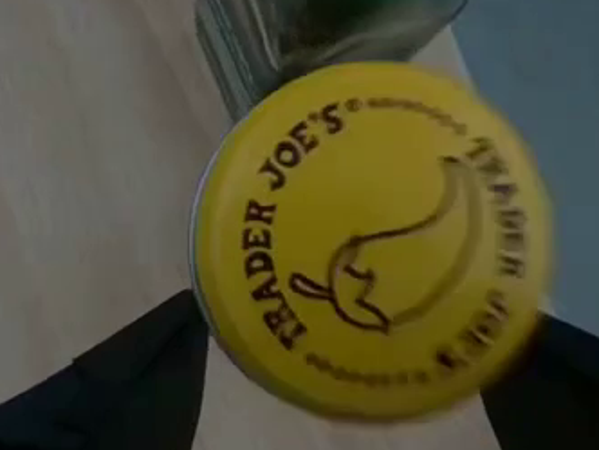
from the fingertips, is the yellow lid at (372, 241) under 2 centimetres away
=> No.
